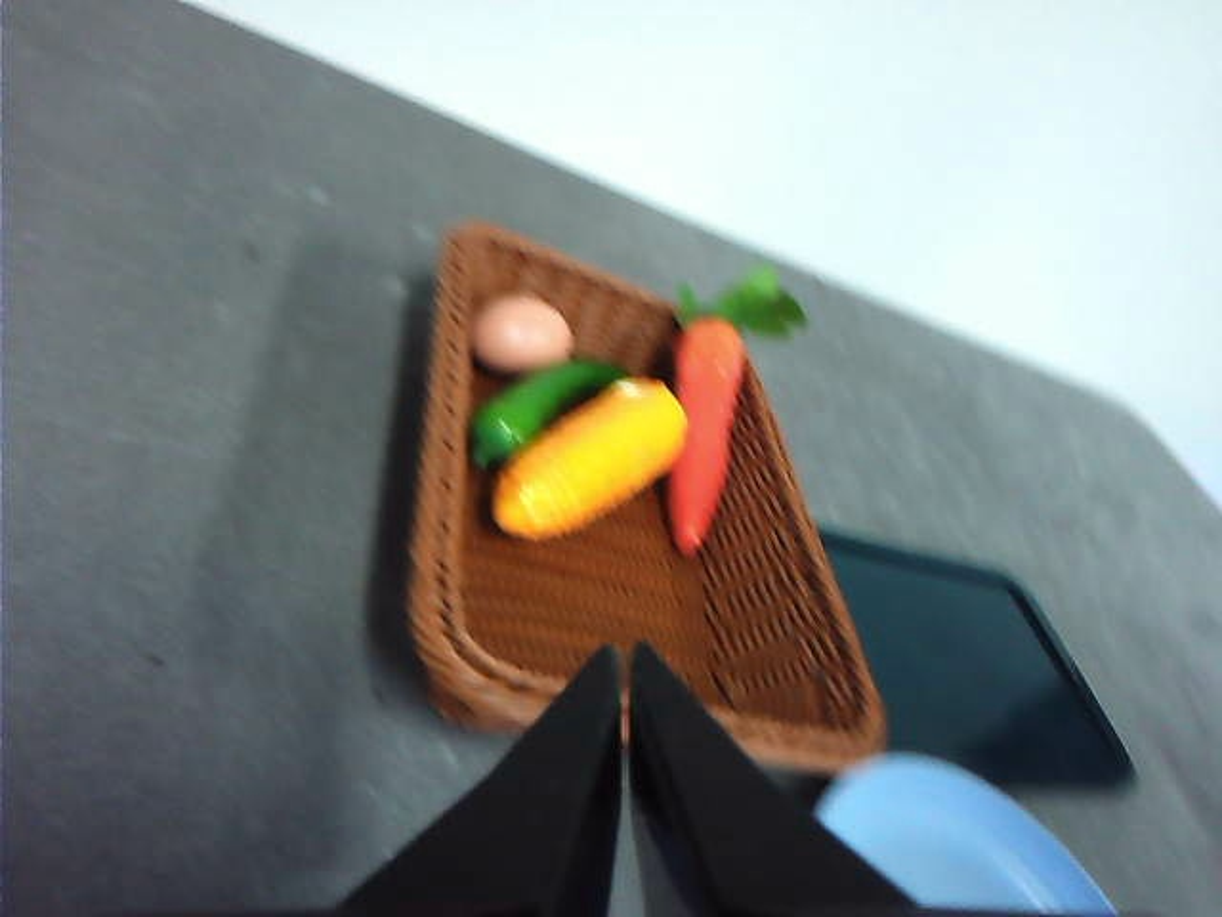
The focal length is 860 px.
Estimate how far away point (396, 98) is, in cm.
69.5
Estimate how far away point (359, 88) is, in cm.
67.8
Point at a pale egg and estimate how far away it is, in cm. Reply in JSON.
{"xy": [520, 335], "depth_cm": 45.6}
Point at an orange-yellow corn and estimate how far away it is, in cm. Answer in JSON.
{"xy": [589, 453], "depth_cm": 39.8}
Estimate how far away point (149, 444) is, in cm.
35.2
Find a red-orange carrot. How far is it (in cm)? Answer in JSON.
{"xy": [705, 430], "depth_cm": 46.8}
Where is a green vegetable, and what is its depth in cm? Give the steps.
Position in the image: (533, 405)
Opposite edges: (521, 378), (552, 422)
Span in pixels = sqrt((552 - 521)^2 + (422 - 378)^2) = 54 px
True span ≈ 2.8 cm
Distance = focal length * true span / span in pixels = 860 * 2.8 / 54 = 44.6 cm
